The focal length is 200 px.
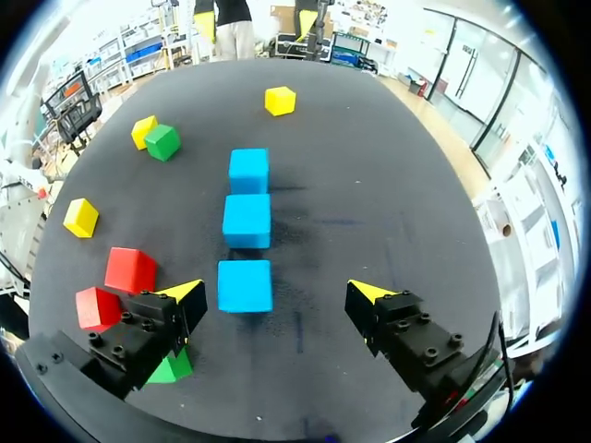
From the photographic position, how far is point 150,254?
0.135 metres

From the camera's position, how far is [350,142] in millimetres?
226

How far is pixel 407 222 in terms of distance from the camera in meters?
0.169

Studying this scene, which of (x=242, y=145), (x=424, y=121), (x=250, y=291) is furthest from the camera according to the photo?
(x=424, y=121)

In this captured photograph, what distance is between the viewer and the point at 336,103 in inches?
11.18

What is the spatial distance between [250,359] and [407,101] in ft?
12.296

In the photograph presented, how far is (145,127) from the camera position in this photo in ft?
0.596

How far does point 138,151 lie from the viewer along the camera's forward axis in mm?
199

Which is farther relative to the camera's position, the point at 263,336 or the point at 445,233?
the point at 445,233

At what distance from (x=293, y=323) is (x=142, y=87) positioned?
612 millimetres

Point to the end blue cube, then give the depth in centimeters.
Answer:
(246, 286), 10.2 centimeters

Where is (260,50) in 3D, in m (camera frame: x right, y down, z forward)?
(-0.393, -3.013, 2.619)

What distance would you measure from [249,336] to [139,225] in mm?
137

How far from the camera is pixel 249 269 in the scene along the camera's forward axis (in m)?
0.106

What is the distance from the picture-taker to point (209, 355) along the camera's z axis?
101 millimetres

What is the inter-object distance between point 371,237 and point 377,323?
0.104m

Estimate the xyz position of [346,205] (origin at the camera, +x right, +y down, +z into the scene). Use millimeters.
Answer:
(60, -8, 174)

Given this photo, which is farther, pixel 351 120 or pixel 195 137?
pixel 351 120
